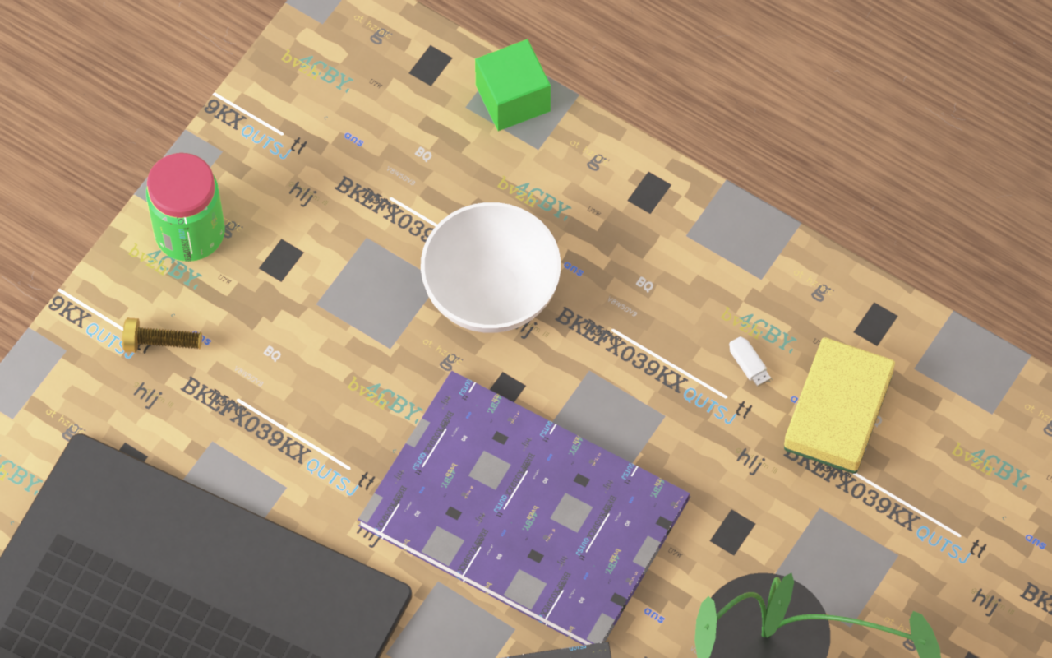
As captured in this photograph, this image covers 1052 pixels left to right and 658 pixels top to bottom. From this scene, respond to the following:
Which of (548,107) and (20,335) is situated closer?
(548,107)

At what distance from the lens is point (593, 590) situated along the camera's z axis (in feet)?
10.49

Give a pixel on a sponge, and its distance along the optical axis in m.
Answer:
[839,405], 3.255 m

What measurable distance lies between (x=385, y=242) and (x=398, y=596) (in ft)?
1.13

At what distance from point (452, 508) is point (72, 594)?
332 mm

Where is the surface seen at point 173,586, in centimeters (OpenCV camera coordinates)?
(-30.0, 21.9, 320.3)

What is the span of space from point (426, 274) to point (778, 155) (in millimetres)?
1078

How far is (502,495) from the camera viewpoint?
10.612 feet

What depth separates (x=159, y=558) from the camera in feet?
10.55

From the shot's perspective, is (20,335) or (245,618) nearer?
(245,618)

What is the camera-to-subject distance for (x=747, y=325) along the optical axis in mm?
3319

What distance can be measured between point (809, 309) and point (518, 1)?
1153mm

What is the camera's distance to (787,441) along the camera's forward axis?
324.7cm

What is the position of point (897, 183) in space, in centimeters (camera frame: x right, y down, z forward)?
(42.4, -16.6, 428.5)

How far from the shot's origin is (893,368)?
3.28 meters

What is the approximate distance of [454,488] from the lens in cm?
323.7

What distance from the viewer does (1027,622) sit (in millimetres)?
3199

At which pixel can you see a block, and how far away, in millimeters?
(513, 85), 3364 millimeters

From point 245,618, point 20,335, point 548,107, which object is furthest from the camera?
point 20,335
